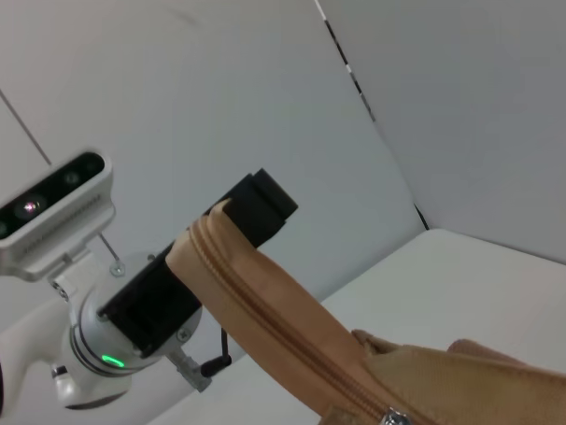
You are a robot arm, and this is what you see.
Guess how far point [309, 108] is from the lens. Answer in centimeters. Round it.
79 cm
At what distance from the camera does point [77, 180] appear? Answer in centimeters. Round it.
33 cm
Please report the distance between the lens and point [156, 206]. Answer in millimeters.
741 mm
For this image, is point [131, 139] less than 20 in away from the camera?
No
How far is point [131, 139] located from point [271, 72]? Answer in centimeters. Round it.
21 cm
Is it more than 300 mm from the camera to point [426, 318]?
Yes
